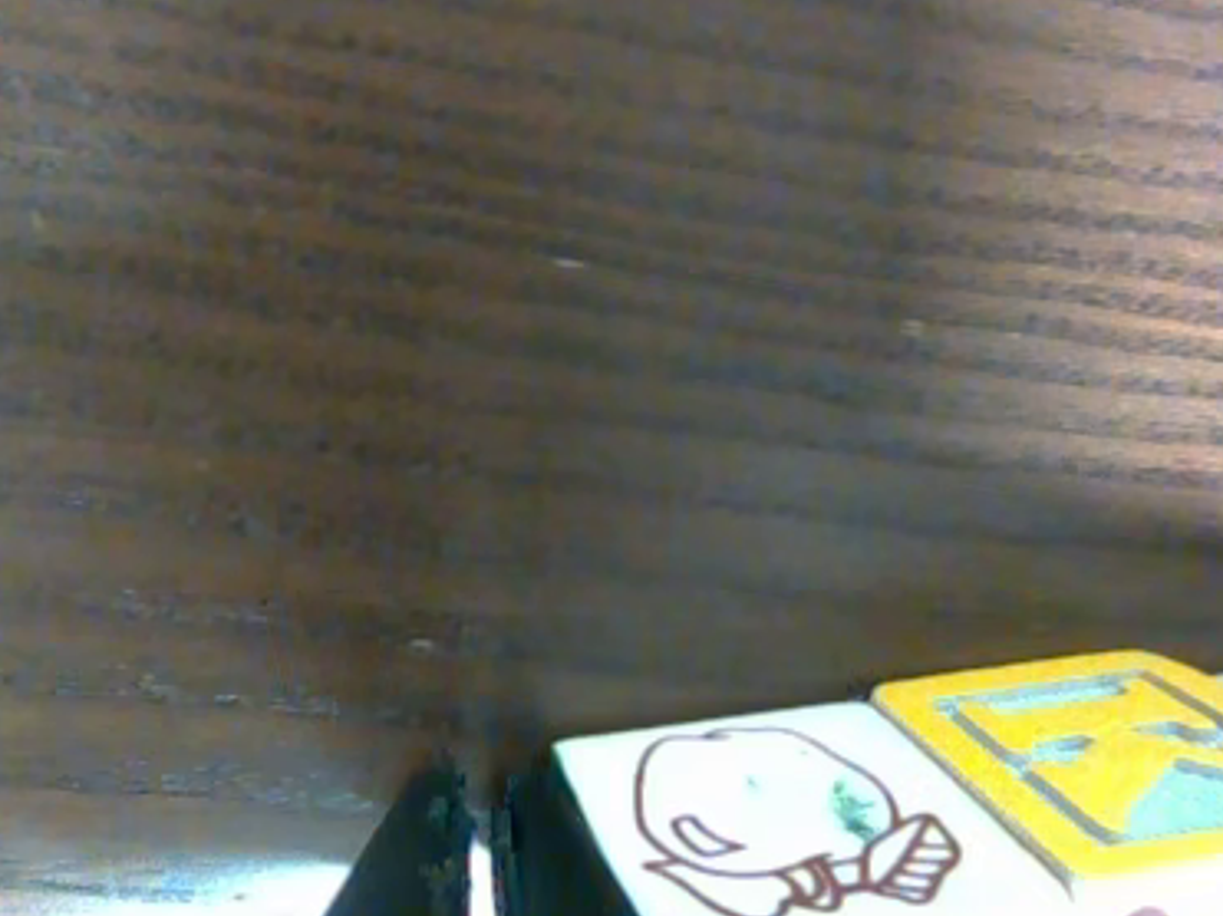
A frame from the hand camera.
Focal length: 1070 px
1. If the picture were rotated 90 degrees to the right, would the brown drawing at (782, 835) sit above or below the yellow-faced block at (1142, 772)?
1. below 2. above
2.
2. To help a person at the camera spot the brown drawing, should I tell them it's left or right of the yellow-faced block at (1142, 772)?
1. right 2. left
2.
